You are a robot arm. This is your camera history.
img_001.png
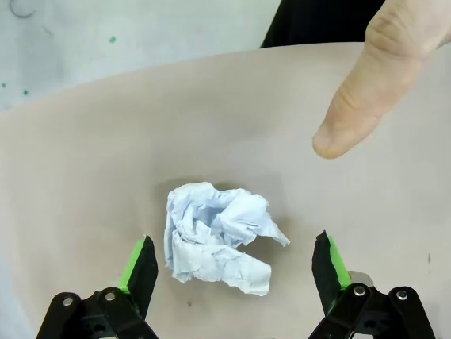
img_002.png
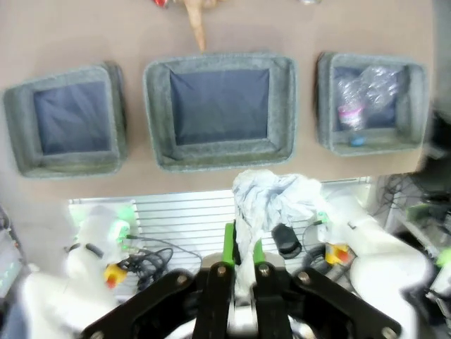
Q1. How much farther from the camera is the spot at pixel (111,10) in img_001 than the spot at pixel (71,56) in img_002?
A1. 0.522 m

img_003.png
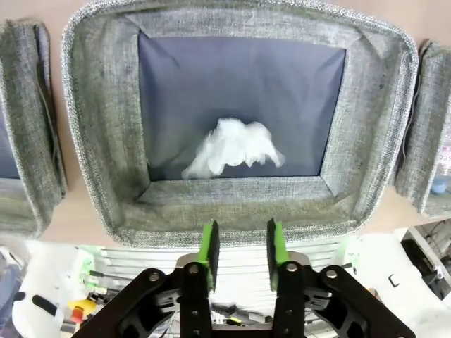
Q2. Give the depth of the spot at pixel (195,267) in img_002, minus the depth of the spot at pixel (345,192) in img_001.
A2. 0.732 m

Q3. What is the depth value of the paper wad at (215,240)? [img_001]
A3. 0.138 m

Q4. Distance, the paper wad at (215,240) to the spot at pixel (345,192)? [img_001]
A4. 0.092 m

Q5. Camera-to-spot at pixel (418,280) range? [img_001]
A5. 0.186 m

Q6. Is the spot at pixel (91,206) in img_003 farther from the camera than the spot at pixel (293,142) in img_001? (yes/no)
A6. yes

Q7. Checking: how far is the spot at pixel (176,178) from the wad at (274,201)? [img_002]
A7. 0.483 m

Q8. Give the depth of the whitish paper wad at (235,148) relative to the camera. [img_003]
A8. 0.267 m

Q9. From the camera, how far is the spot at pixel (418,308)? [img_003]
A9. 0.378 m

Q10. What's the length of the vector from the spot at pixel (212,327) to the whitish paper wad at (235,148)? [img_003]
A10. 0.205 m

